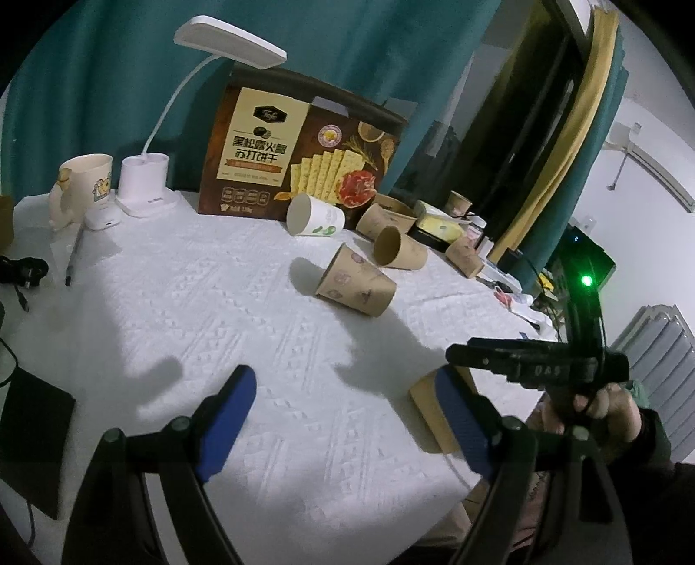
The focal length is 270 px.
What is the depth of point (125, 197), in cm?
29.3
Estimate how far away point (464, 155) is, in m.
1.142
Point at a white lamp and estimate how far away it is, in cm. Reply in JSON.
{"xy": [143, 193], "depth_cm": 31.1}
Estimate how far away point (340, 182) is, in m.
0.454
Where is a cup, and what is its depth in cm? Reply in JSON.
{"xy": [351, 281], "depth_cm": 30.5}
